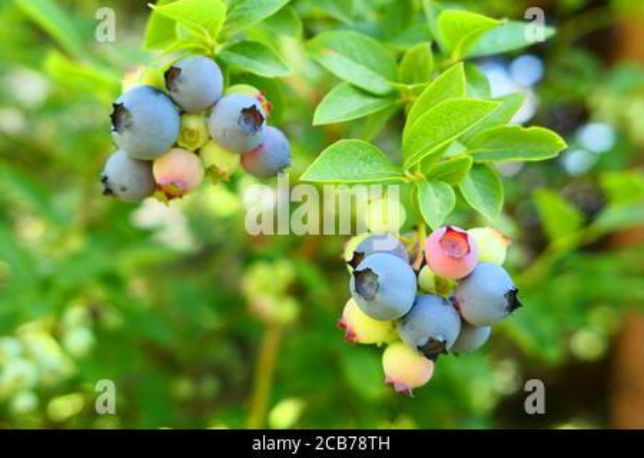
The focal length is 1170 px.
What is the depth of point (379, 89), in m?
0.28
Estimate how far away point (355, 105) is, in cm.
27.0
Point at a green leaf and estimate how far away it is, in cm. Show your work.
Pixel: (352, 165)
Edge pixels: (311, 165), (395, 166)
Span in pixels = √((395 − 311)² + (166 − 165)²) = 84 px
Physical span ≈ 1.8 cm
Depth = focal length × physical span / span in pixels = 1170 × 1.8 / 84 = 25.1 cm
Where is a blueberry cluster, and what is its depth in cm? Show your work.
Pixel: (189, 133)
Edge pixels: (108, 159), (269, 113)
Span in pixels = √((269 − 108)² + (159 − 113)²) = 167 px
Physical span ≈ 3.7 cm
Depth = focal length × physical span / span in pixels = 1170 × 3.7 / 167 = 25.9 cm
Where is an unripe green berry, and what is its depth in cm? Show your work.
Pixel: (365, 327)
Edge pixels: (342, 317), (394, 339)
Span in pixels = √((394 − 342)² + (339 − 317)²) = 56 px
Physical span ≈ 1.2 cm
Depth = focal length × physical span / span in pixels = 1170 × 1.2 / 56 = 25.1 cm
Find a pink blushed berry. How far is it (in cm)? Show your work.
Pixel: (451, 252)
Edge pixels: (431, 234), (471, 271)
Span in pixels = √((471 − 431)² + (271 − 234)²) = 54 px
Physical span ≈ 1.1 cm
Depth = focal length × physical span / span in pixels = 1170 × 1.1 / 54 = 23.8 cm
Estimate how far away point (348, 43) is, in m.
0.28
